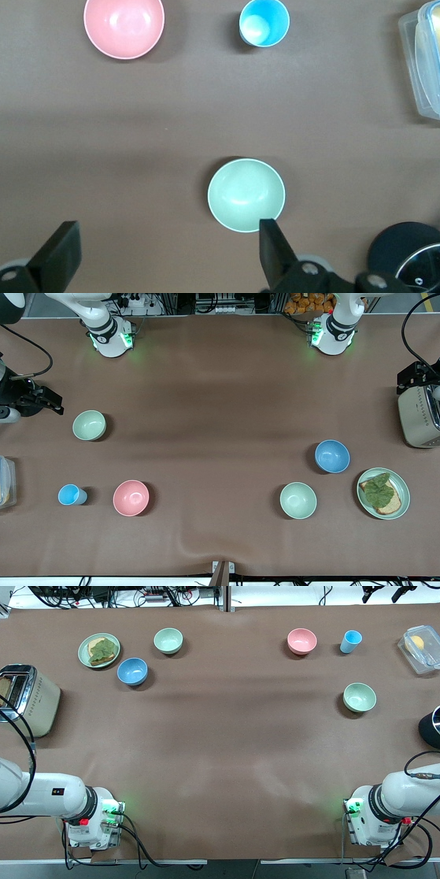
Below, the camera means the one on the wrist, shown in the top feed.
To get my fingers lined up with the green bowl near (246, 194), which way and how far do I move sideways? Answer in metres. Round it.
0.12 m right

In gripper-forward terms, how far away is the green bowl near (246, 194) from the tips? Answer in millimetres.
approx. 396 mm

